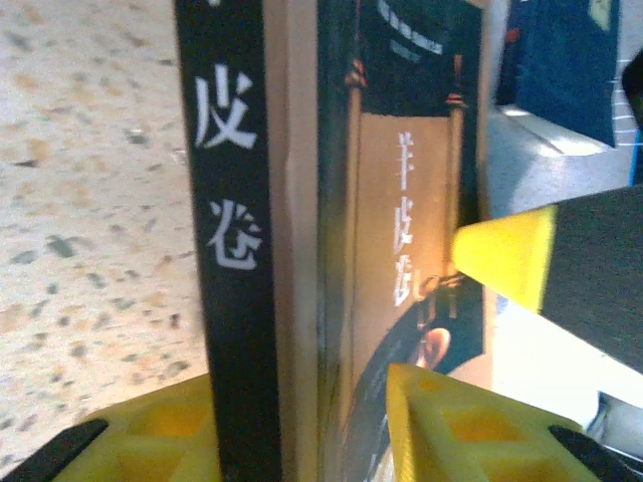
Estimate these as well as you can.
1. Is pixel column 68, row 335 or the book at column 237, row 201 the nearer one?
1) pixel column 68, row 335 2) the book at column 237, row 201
2
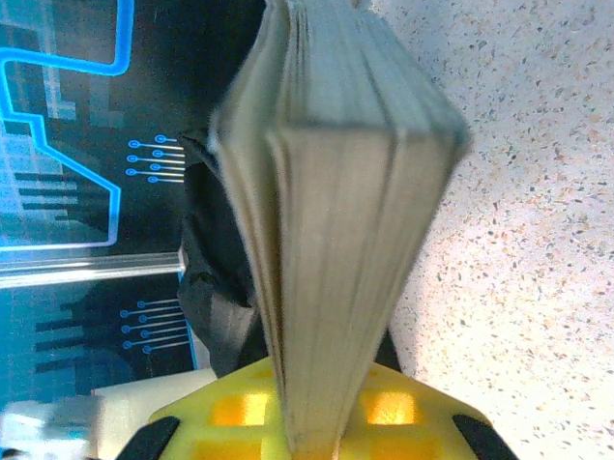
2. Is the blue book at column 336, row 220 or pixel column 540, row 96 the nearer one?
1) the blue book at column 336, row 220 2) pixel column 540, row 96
1
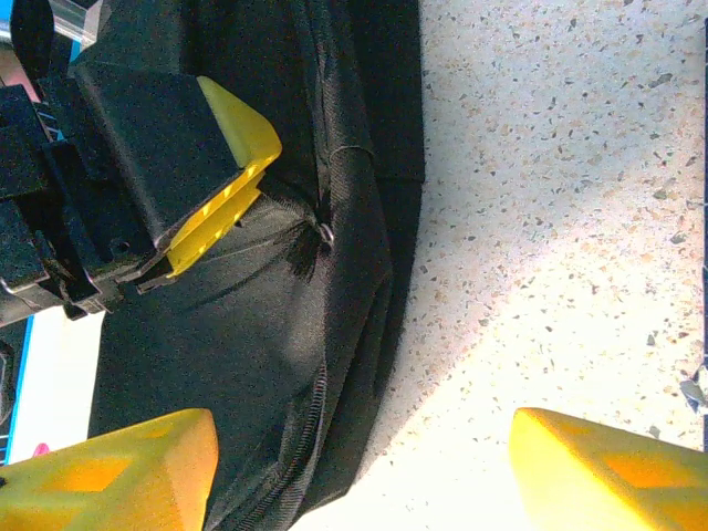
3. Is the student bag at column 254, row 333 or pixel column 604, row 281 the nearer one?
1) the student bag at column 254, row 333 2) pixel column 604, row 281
2
